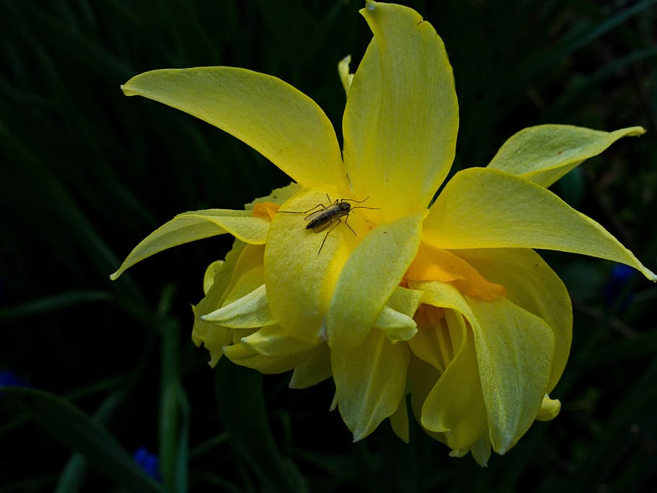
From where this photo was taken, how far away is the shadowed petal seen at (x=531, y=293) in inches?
6.5 in
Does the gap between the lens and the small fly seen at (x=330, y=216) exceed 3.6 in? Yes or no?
yes
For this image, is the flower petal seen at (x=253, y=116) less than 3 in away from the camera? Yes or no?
no
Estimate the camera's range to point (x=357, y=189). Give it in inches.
6.7 in
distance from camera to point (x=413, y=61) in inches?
6.2 in
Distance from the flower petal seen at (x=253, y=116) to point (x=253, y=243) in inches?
0.9 in
